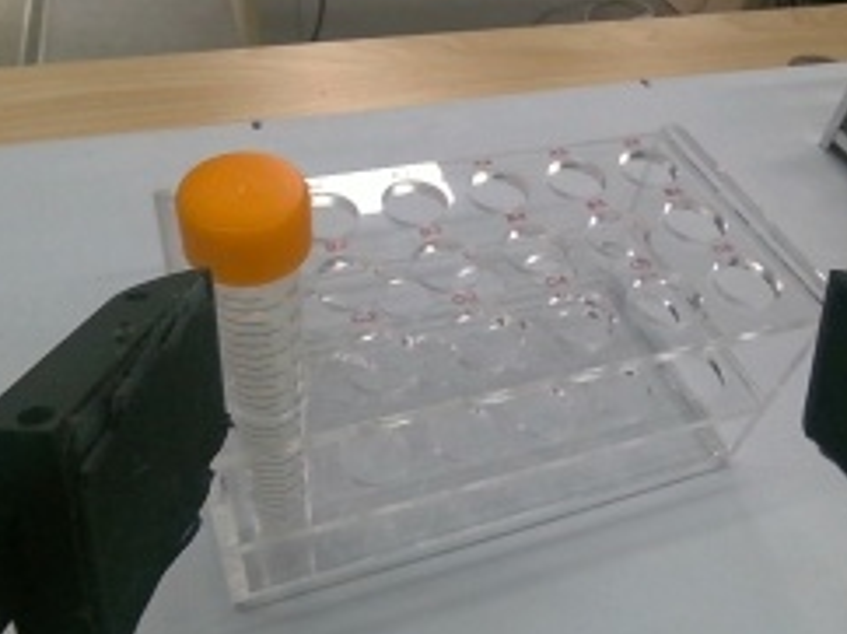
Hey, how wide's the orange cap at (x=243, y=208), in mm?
about 19 mm
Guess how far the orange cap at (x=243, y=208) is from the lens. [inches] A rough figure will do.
about 5 in
